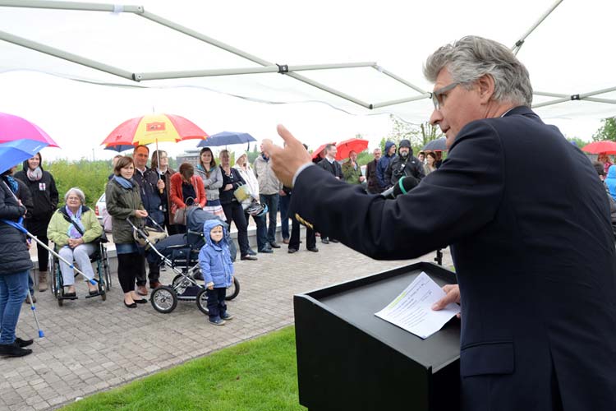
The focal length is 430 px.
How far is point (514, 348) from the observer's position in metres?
1.20

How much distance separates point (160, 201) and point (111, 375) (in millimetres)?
4014

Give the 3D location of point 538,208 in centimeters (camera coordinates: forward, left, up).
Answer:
(117, -63, -1)

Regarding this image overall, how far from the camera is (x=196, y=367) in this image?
4.12 meters

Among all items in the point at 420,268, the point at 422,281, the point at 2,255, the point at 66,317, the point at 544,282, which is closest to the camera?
the point at 544,282

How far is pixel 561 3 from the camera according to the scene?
3.84 metres

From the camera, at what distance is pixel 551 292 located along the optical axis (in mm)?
1177

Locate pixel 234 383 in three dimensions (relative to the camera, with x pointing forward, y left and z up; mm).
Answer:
(3854, 658, -1592)

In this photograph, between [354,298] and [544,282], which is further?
[354,298]

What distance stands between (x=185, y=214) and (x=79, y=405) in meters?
4.15

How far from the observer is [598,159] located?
1398 centimetres

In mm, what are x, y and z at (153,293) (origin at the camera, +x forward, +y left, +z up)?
(6020, 2165, -1223)

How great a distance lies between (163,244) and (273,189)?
3866 millimetres

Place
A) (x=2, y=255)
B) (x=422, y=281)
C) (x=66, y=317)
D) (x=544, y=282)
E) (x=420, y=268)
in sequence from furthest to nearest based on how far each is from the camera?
(x=66, y=317) > (x=2, y=255) > (x=420, y=268) > (x=422, y=281) > (x=544, y=282)

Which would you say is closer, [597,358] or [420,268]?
[597,358]

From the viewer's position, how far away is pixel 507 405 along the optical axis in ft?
3.92

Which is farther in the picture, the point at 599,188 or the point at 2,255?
the point at 2,255

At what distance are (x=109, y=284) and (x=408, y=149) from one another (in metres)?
6.70

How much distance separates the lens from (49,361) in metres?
4.54

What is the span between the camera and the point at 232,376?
3.99 meters

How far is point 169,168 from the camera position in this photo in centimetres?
840

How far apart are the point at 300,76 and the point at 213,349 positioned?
2996 millimetres

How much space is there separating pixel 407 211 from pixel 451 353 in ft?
1.97
